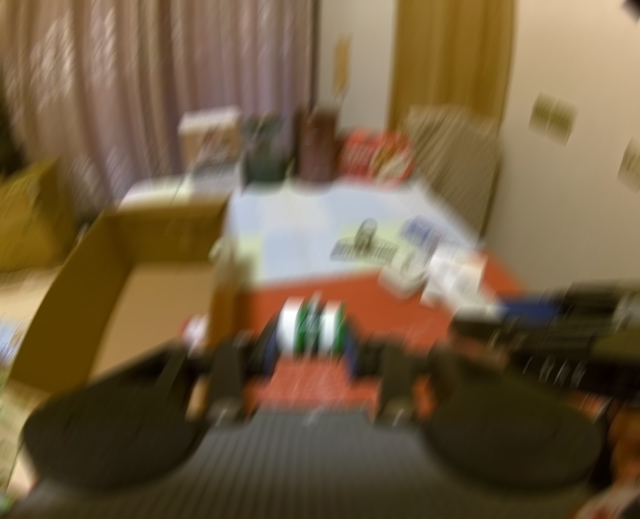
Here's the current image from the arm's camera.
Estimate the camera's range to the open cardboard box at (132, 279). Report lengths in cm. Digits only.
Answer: 44.9
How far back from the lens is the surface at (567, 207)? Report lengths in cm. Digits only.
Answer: 69.1
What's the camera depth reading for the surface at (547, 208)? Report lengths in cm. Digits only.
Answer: 77.6
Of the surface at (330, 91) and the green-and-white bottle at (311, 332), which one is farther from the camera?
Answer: surface at (330, 91)
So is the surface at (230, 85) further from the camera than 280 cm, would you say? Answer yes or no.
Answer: No
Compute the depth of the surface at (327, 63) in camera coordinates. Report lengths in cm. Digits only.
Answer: 119.0
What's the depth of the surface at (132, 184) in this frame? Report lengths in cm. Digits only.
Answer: 148.3
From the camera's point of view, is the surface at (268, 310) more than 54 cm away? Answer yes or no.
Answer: No
